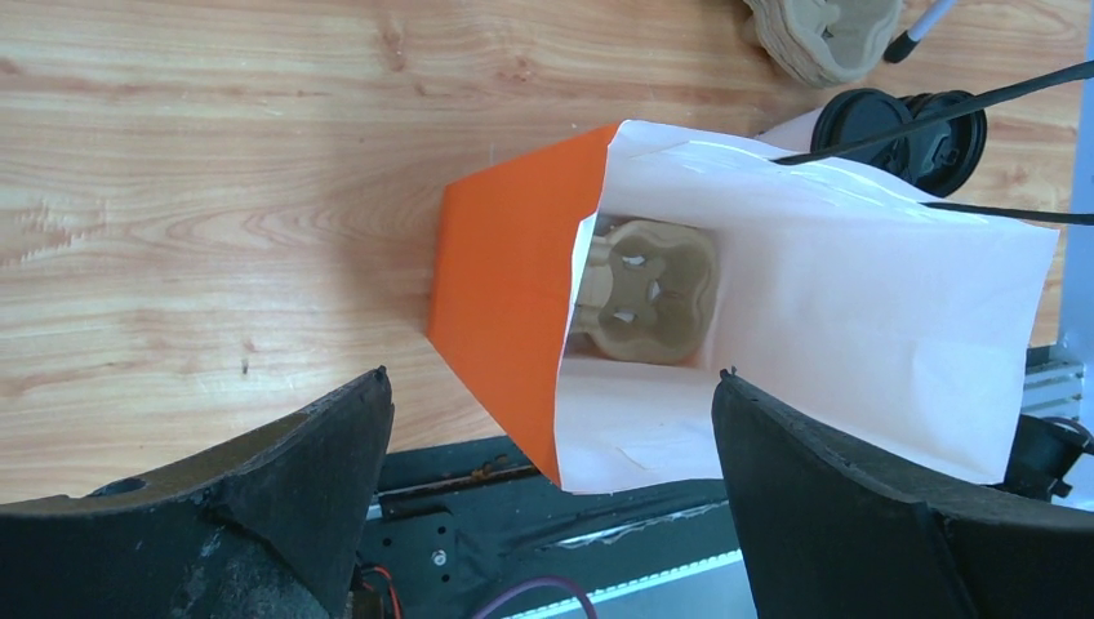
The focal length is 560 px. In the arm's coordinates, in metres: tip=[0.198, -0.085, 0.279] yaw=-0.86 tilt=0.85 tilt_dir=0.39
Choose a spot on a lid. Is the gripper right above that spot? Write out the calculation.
Lid: pixel (863, 112)
Spot straight below the gripper: (420, 303)
Gap right in the image: about 0.283 m
Gap up in the image: about 0.138 m
Image right, in the arm's axes = (cos(yaw), sin(yaw)) = (cos(-0.86), sin(-0.86)) = (0.652, -0.758)
Image up, in the arm's axes = (-sin(yaw), cos(yaw)) = (0.758, 0.652)
Move = gap right * image right + gap up * image up = 0.283 * (0.652, -0.758) + 0.138 * (0.758, 0.652) = (0.289, -0.125) m
Target = tip + move = (0.198, -0.085) + (0.289, -0.125) = (0.487, -0.210) m
Distance to move = sqrt(0.289^2 + (-0.125)^2) = 0.315 m
Lined up (within 0.02 m)? 0.315 >= 0.02, so no
